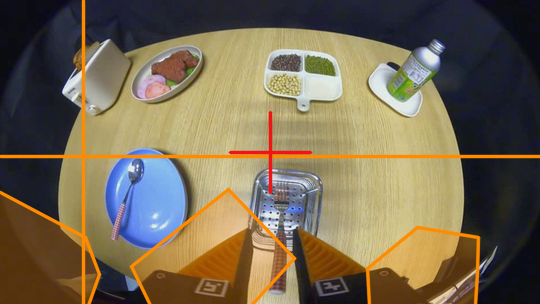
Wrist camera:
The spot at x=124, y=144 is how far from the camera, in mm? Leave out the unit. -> 337
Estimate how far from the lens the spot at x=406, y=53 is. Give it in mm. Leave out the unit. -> 402
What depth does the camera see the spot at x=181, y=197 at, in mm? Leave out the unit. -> 282
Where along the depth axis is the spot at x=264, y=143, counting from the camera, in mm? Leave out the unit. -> 319
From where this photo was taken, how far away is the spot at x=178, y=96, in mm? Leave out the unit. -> 371
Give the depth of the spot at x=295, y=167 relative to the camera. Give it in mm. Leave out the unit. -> 298
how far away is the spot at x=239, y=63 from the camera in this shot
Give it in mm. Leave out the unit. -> 395
